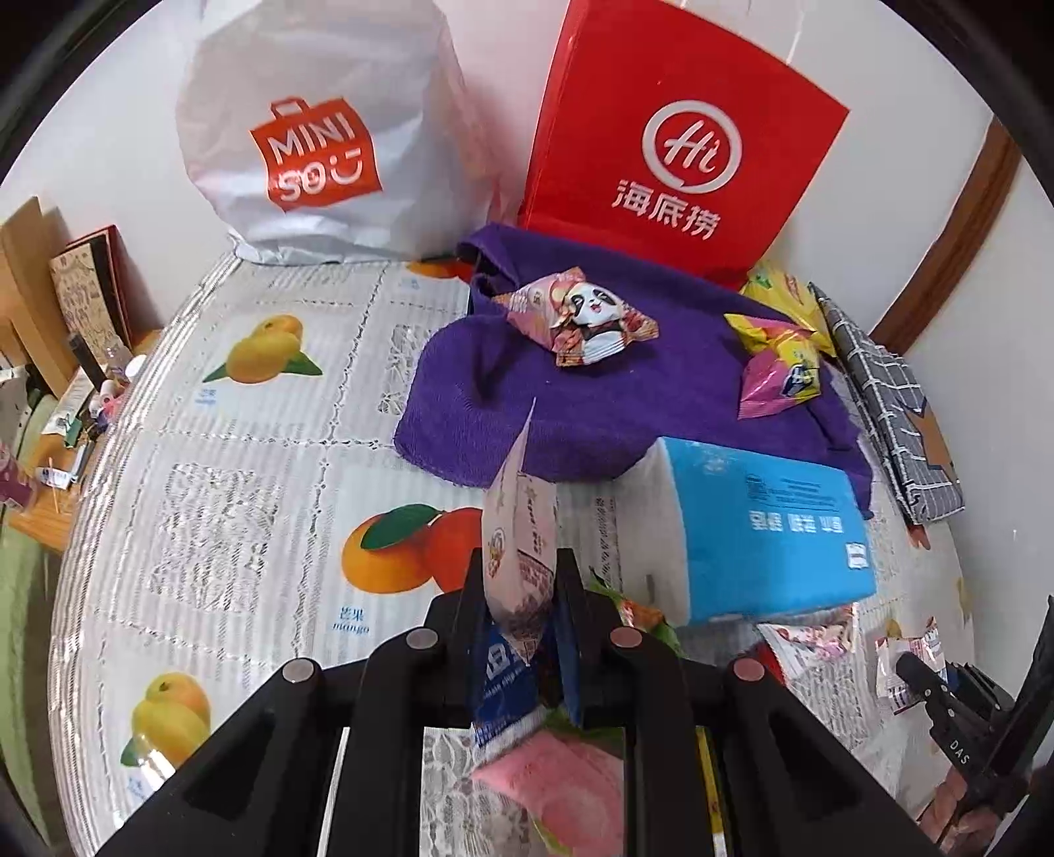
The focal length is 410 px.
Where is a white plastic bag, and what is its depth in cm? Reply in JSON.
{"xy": [331, 135], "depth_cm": 18.8}
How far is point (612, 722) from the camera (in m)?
0.063
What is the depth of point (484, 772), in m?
0.127
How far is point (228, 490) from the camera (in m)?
0.177
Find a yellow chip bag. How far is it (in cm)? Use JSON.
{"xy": [770, 287], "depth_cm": 35.8}
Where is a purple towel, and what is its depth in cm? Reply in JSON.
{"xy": [675, 385], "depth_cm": 28.4}
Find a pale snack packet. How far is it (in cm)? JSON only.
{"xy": [518, 501], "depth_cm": 10.3}
